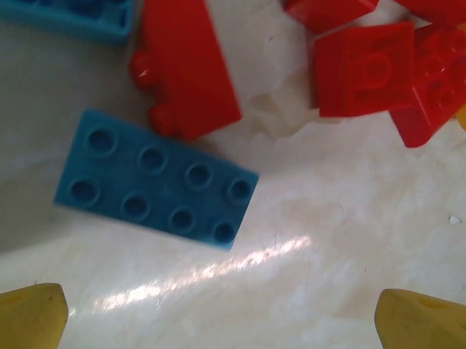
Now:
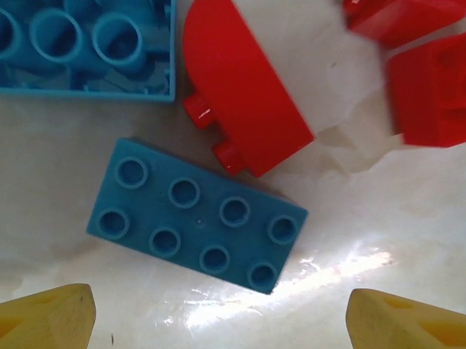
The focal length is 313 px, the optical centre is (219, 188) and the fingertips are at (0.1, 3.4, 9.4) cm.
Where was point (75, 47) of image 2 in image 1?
out of view
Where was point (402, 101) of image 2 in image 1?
[320, 79]
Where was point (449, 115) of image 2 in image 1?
[355, 93]
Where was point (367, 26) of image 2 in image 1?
[299, 10]
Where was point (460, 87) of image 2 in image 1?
[366, 72]
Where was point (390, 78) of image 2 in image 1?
[313, 59]
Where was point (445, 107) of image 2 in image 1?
[353, 85]
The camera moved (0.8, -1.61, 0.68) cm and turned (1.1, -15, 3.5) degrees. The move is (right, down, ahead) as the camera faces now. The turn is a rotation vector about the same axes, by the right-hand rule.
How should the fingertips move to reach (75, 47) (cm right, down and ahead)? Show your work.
In image 1: out of view, so can't triangulate
Depth ~ 8.2 cm
Right of the camera = (x - centre x) * depth / focal length = (75 - 219) * 8.2 / 313 = -3.8 cm
Down from the camera = (y - centre y) * depth / focal length = (47 - 188) * 8.2 / 313 = -3.7 cm
Offset = (right, down, depth) - fingertips = (-3.8, -3.7, 8.2) - (0.1, 3.4, 9.4) = (-3.9, -7.1, -1.2) cm
Would closing now pinch that exact spot? no
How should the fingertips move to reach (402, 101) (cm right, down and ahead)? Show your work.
In image 1: (320, 79)
Lens distortion: small
Without the rotation = (320, 79) rotated by (-1.1, 15, -3.5) degrees = (412, 63)
Parallax in y = 63 - 101 = -38 px
Pixels from centre = 63 - 188 = -125 px
Depth = (focal length * move down - pixels from centre * move ahead) / parallax = (313 * (-1.61) - (-125) * 0.68) / (-38) = (-503.93 - (-85)) / (-38) = -418.93 / (-38) = 11.0 cm
Right of the camera = (x - centre x) * depth / focal length = (402 - 219) * 11.0 / 313 = 6.4 cm
Down from the camera = (y - centre y) * depth / focal length = (101 - 188) * 11.0 / 313 = -3.1 cm
Offset = (right, down, depth) - fingertips = (6.4, -3.1, 11.0) - (0.1, 3.4, 9.4) = (6.3, -6.5, 1.6) cm
Would closing now pinch that exact spot? no
